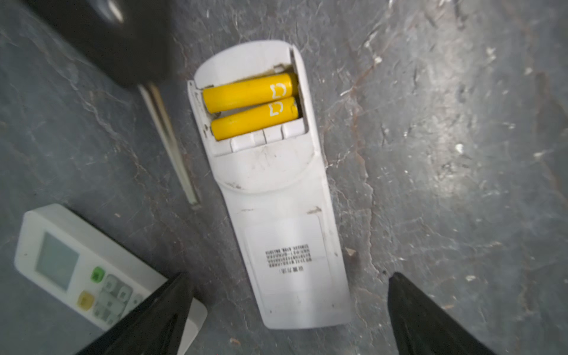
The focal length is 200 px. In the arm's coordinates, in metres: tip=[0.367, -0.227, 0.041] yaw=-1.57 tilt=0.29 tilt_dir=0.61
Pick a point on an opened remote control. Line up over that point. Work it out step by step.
Opened remote control: pixel (276, 215)
Spot straight below the gripper: (290, 263)
Offset right in the image ≈ -0.008 m
Offset up in the image ≈ 0.027 m
Image right, in the arm's axes = (cos(yaw), sin(yaw)) = (cos(-1.57), sin(-1.57)) = (0.001, -1.000)
Image up, in the arm's axes = (-sin(yaw), cos(yaw)) = (1.000, 0.001)
Move = offset right × image right + offset up × image up = -0.008 × (0.001, -1.000) + 0.027 × (1.000, 0.001) = (0.027, 0.008) m
Goal = tip + move = (0.367, -0.227) + (0.027, 0.008) = (0.394, -0.219) m
Length of the move = √(0.027² + 0.008²) = 0.028 m
Lined up before moving (within 0.02 m)? 0.028 ≥ 0.02, so no
